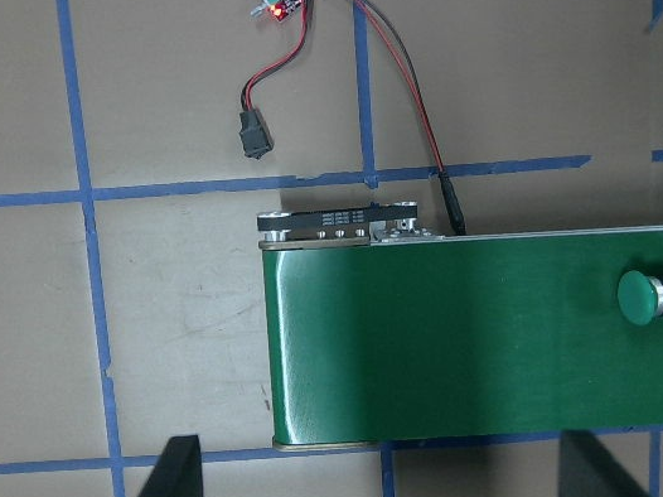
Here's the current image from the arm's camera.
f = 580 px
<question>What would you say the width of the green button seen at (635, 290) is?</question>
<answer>1.1 in</answer>
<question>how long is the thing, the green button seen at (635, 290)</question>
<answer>close to 1.5 in</answer>
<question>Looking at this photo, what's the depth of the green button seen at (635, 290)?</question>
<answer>Roughly 16.5 in from the viewpoint.</answer>
